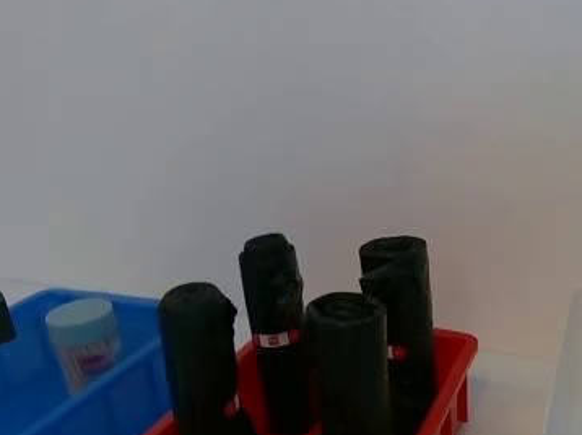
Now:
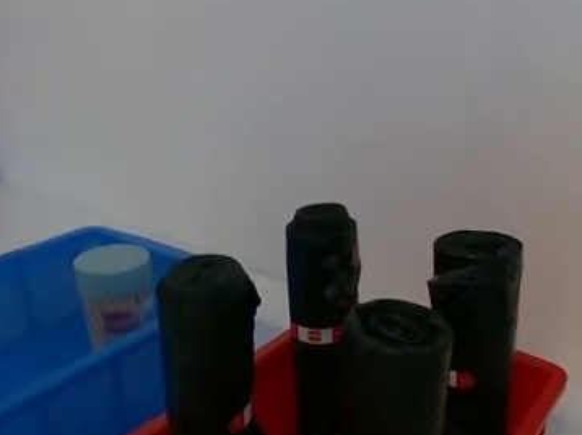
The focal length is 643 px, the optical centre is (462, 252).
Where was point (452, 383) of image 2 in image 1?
[390, 355]
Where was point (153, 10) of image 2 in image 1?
[73, 91]
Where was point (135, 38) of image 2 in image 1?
[58, 116]
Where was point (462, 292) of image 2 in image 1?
[386, 284]
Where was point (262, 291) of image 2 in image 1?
hidden
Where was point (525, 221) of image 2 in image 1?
[428, 228]
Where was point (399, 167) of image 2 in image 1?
[316, 199]
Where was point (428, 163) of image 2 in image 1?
[341, 192]
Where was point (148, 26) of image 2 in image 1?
[70, 105]
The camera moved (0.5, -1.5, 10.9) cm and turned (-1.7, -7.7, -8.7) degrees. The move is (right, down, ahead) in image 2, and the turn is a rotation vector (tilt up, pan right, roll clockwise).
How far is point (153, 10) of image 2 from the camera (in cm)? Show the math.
Match in image 1: (73, 91)
Lens distortion: small
Corrected for the turn = (73, 91) rotated by (1.7, 7.7, 8.7) degrees = (207, 34)
Shift in x = 207 - 153 = 54 px
Pixels from centre = 207 - 462 = -255 px
Depth = (focal length * move right - pixels from centre * move ahead) / shift = (643 * 0.5 - (-255) * 10.9) / 54 = (321.5 - (-2779.5)) / 54 = 3101 / 54 = 57.4 cm
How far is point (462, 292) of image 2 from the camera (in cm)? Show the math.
Match in image 1: (386, 284)
Lens distortion: small
Corrected for the turn = (386, 284) rotated by (1.7, 7.7, 8.7) degrees = (470, 260)
Shift in y = 260 - 292 = -32 px
Pixels from centre = 260 - 252 = 8 px
Depth = (focal length * move down - pixels from centre * move ahead) / shift = (643 * (-1.5) - 8 * 10.9) / (-32) = (-964.5 - 87.2) / (-32) = -1051.7 / (-32) = 32.9 cm
